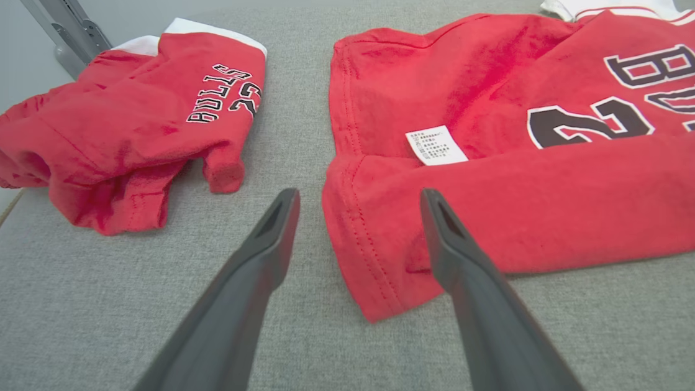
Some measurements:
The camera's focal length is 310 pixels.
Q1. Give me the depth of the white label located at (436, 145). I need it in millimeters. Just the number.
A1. 176

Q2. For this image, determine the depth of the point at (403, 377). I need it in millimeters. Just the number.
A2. 141

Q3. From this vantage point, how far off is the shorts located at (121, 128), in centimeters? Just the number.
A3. 16.6

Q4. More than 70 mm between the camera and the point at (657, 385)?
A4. Yes.

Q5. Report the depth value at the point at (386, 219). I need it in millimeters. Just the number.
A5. 139

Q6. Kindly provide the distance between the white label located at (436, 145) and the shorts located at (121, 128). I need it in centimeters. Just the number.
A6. 17.9

